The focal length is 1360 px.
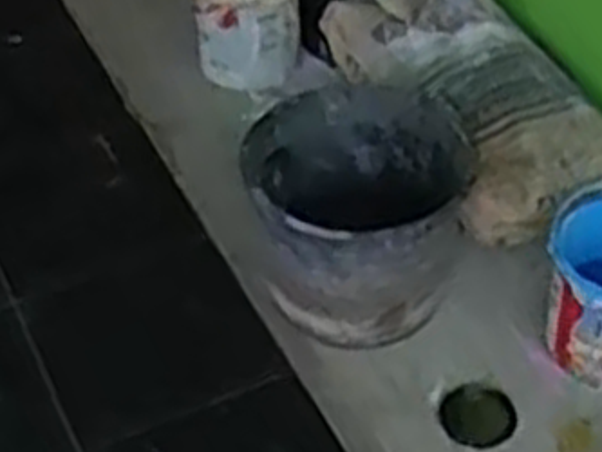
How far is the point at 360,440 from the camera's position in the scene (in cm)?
171.6

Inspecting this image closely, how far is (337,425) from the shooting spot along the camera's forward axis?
173.1 cm

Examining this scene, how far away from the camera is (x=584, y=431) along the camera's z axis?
1.707m

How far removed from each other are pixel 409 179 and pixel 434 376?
0.276m

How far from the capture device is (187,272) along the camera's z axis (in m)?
1.917

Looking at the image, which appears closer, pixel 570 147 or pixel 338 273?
pixel 338 273

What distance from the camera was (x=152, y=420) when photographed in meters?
1.785

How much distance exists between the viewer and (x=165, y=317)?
1.895 meters

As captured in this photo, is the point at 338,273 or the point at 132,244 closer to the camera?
the point at 338,273

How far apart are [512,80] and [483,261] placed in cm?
28.3

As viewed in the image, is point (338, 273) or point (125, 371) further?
point (125, 371)

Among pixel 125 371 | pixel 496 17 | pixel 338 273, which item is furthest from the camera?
pixel 496 17

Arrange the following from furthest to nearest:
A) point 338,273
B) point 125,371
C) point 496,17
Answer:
point 496,17
point 125,371
point 338,273

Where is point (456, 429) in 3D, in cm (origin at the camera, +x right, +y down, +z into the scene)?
(19.8, 25.9, 173.1)

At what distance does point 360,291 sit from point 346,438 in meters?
0.184

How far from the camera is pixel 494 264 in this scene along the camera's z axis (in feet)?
6.251

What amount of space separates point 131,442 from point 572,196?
66.2 cm

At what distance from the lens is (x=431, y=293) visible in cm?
184.0

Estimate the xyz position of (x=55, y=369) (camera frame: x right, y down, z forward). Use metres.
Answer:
(-0.328, 0.192, 1.844)

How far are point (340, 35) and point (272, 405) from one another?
2.327 feet

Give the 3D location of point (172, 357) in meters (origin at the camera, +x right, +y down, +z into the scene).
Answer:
(-0.175, 0.179, 1.878)

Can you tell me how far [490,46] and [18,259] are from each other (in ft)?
2.464

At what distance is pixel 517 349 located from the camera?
180.0 cm
